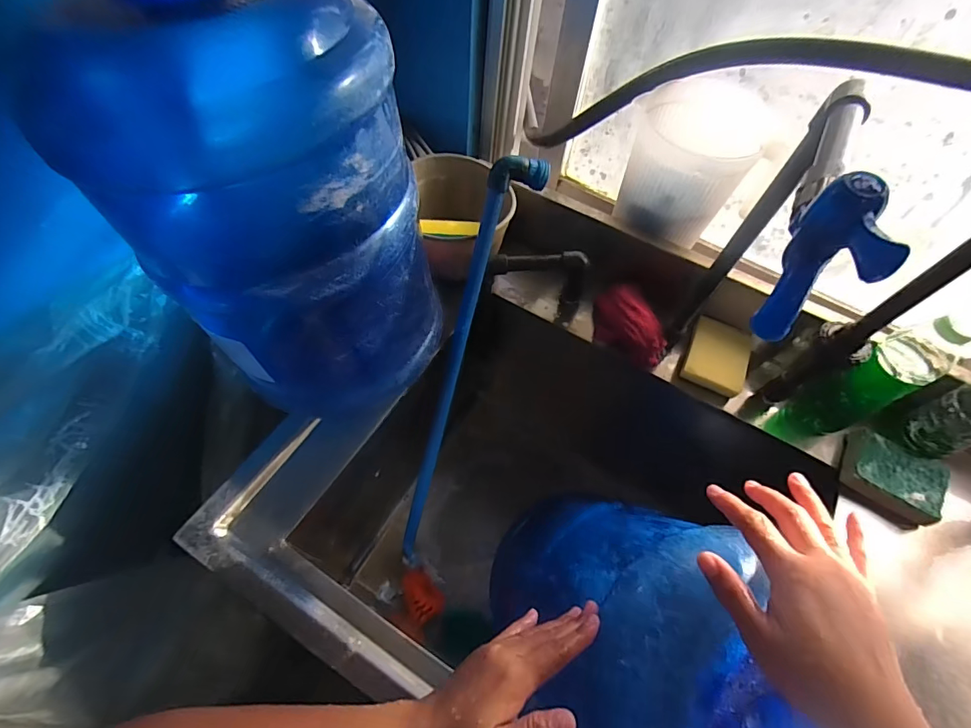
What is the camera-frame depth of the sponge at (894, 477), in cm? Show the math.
Edge pixels: (840, 456), (944, 502)
Actual size across the view ~ 13.7 cm
Apparent size = sqrt((944 - 840)**2 + (502 - 456)**2) = 114 px
Focal length ~ 450 px
Distance = focal length * actual size / apparent size = 450 * 13.7 / 114 = 54.1 cm
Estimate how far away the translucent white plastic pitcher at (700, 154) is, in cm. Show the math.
Edge pixels: (720, 79), (668, 243)
Actual size across the view ~ 22.0 cm
Apparent size = sqrt((720 - 668)**2 + (243 - 79)**2) = 172 px
Distance = focal length * actual size / apparent size = 450 * 22.0 / 172 = 57.6 cm
